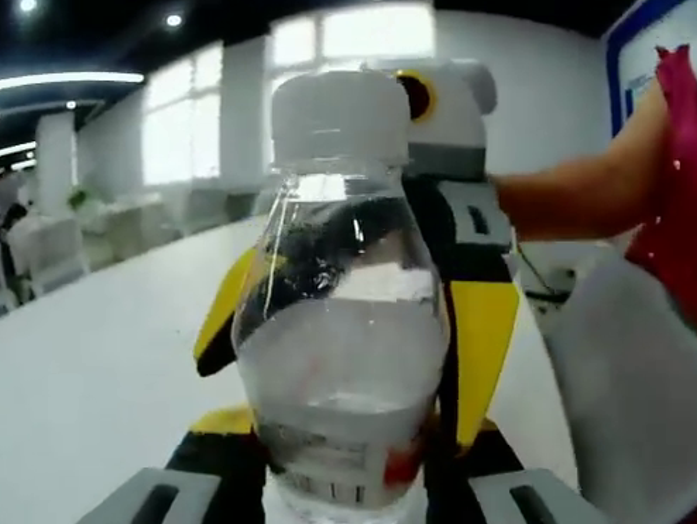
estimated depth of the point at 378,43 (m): 2.20
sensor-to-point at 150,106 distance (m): 3.27
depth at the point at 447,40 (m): 1.99
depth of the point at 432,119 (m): 0.13
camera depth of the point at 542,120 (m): 1.91
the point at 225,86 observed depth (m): 2.82
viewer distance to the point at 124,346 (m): 0.39
